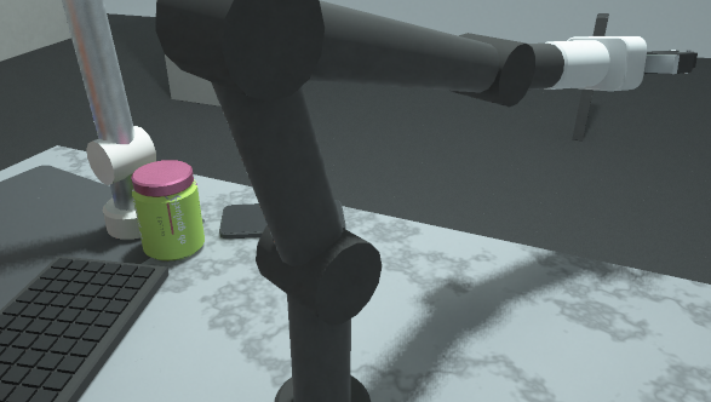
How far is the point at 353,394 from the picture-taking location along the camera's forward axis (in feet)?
1.360

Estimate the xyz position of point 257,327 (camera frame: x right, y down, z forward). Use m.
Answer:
(-0.092, 0.118, 0.527)

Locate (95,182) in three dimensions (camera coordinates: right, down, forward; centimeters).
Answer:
(-37.3, -2.7, 79.2)

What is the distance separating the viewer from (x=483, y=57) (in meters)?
0.449

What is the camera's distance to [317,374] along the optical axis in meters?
0.370

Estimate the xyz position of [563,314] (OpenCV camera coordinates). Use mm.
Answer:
(194, 106, 553)

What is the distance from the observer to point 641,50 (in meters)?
0.551

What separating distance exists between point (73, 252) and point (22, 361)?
19.6cm

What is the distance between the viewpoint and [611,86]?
1.845 ft

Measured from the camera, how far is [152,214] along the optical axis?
1.922 feet

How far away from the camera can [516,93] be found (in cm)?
50.3

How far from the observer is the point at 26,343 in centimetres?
47.7

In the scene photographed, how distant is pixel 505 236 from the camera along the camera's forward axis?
82.35 inches

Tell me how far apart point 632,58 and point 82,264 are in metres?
0.577

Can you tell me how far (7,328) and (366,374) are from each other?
0.325 meters
